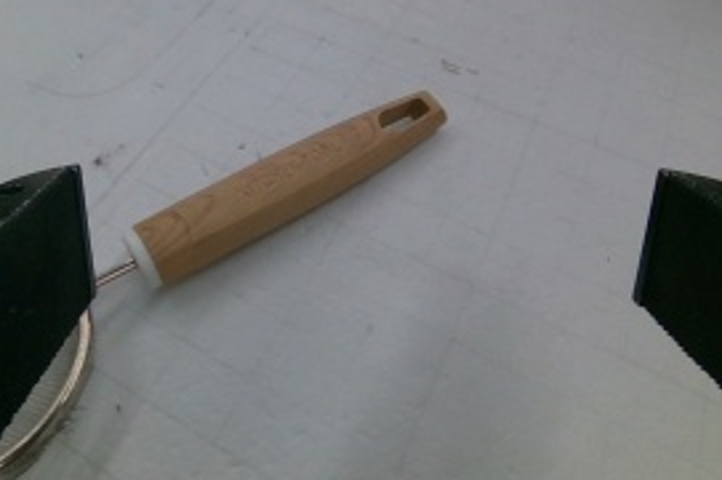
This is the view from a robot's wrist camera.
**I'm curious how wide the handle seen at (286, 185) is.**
Around 2.2 centimeters, I'd say.

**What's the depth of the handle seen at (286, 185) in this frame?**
That's 18.6 centimeters.

